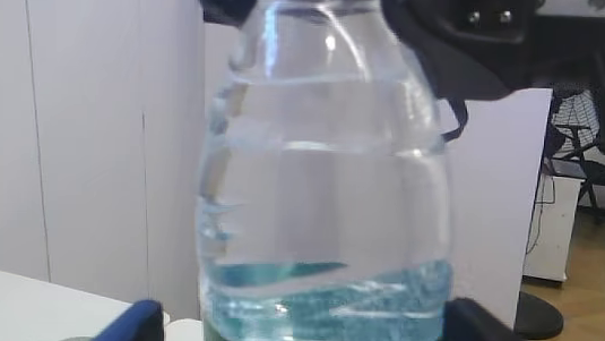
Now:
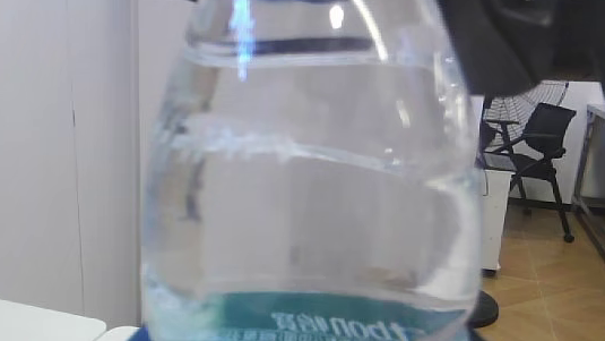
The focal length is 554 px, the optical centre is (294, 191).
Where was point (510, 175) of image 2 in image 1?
[579, 182]
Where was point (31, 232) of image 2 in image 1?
[102, 228]
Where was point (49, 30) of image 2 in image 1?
[122, 37]
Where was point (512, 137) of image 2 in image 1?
[583, 143]
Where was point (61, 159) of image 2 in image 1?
[131, 159]
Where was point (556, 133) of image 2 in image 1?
out of view
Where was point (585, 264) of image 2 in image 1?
out of view
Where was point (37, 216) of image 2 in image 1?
[108, 213]
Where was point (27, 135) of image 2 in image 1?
[101, 136]
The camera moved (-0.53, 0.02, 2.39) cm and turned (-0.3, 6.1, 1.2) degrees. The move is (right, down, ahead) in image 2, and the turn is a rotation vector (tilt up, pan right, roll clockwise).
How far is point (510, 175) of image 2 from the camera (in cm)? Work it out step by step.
Same point in image 1: (579, 182)
Lens distortion: small
Corrected for the turn = (579, 182) rotated by (0.3, -6.1, -1.2) degrees = (508, 174)
Parallax in x = 508 - 510 = -2 px, too small to triangulate
Estimated depth: about 264.2 cm
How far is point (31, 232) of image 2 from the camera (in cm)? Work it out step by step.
Same point in image 1: (102, 228)
Lens distortion: small
Corrected for the turn = (102, 228) rotated by (0.3, -6.1, -1.2) degrees = (34, 231)
Parallax in x = 34 - 31 = 3 px, too small to triangulate
Estimated depth: about 152.0 cm
